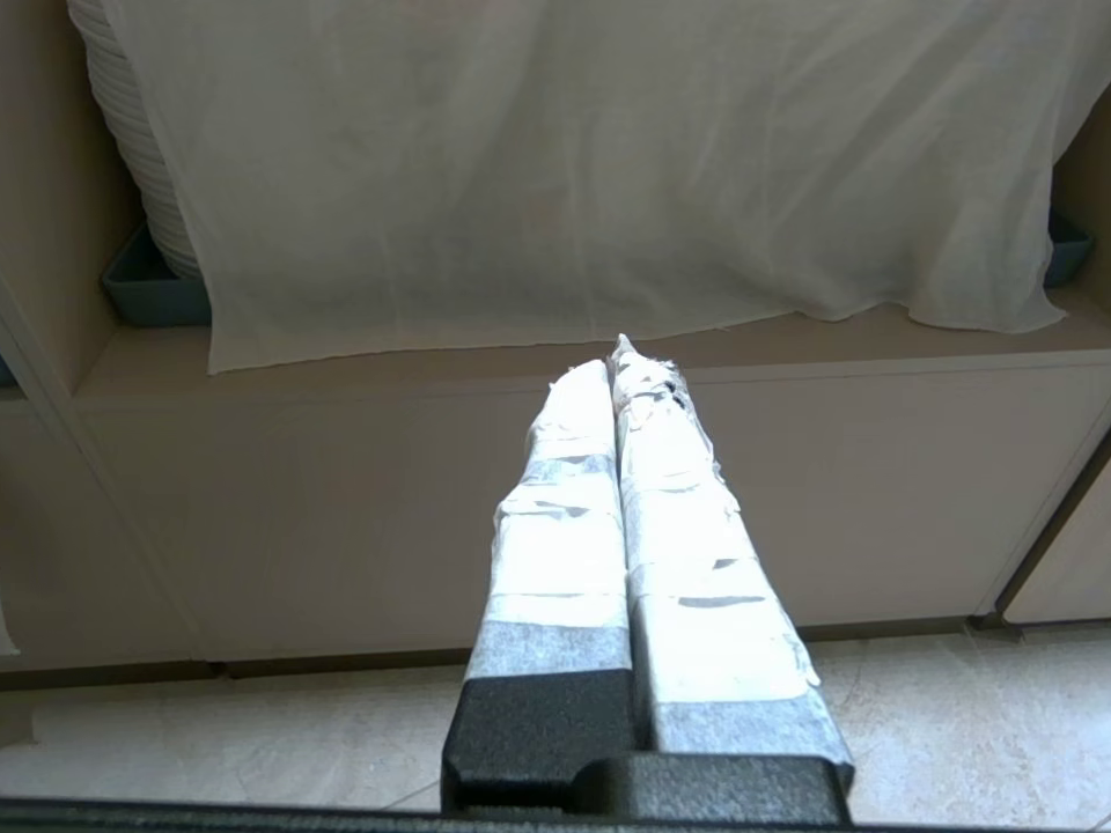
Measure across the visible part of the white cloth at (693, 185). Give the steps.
Actual span ~ 60.9 cm
Edges: (175, 185), (1049, 185)
Span in the image = 1049 - 175 = 874 px
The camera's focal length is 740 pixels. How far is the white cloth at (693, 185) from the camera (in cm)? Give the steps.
Depth = focal length * actual span / span in the image = 740 * 60.9 / 874 = 51.6 cm
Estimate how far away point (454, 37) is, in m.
0.466
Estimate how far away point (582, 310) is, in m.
0.562
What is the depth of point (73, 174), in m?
0.534
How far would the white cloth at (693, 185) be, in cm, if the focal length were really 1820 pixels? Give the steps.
Depth = focal length * actual span / span in the image = 1820 * 60.9 / 874 = 126.8 cm
